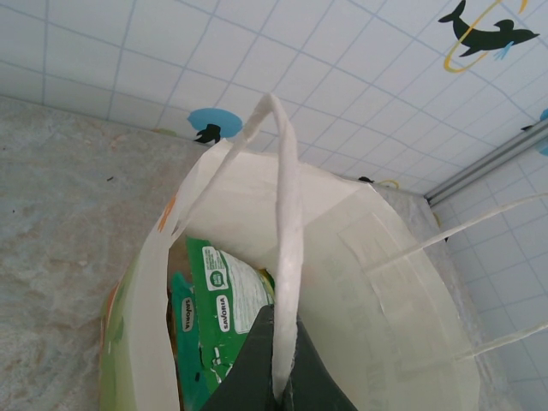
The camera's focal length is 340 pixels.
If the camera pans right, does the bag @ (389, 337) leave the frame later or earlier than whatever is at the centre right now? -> later
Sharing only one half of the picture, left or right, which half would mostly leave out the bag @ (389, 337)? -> left
